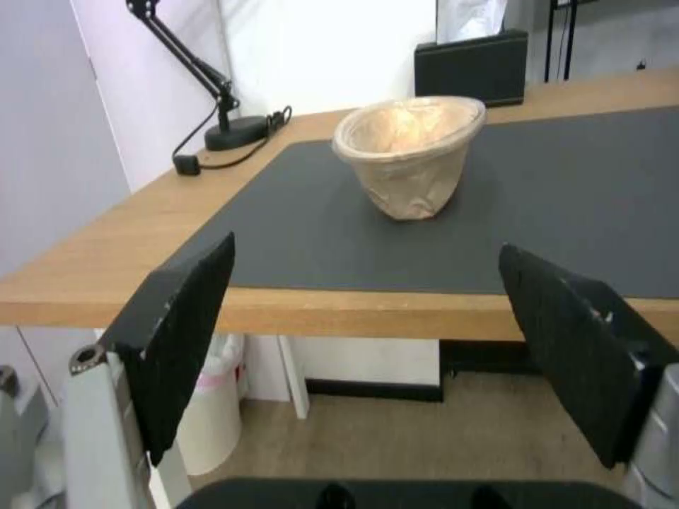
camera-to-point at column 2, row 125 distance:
74.2 centimeters.
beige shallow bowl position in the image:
column 410, row 157
